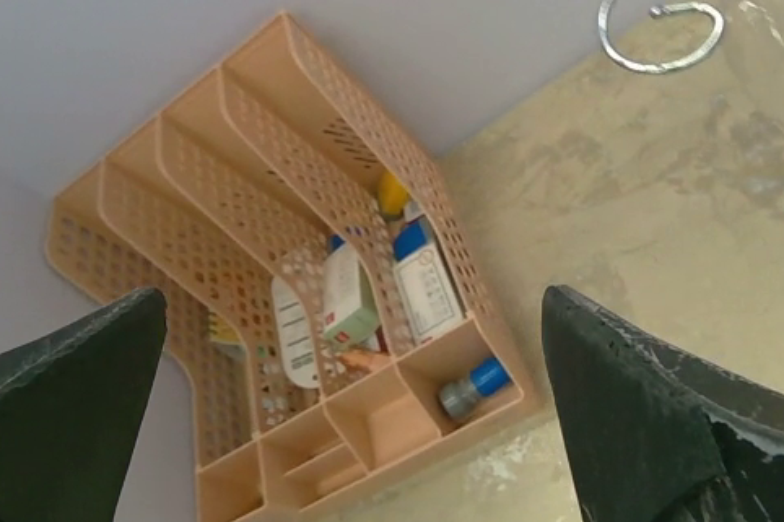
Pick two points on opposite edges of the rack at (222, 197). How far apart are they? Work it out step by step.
Physical size: about 41.4 cm
Edges: (178, 96), (391, 484)
Apparent size = sqrt((391 - 178)^2 + (484 - 96)^2) = 443 px
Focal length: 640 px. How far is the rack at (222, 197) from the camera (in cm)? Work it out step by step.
Depth = focal length * physical size / apparent size = 640 * 41.4 / 443 = 59.8 cm
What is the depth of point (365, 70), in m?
0.653
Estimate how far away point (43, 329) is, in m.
0.571
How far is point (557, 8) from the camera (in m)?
0.656
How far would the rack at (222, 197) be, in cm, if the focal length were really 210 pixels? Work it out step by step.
Depth = focal length * physical size / apparent size = 210 * 41.4 / 443 = 19.6 cm
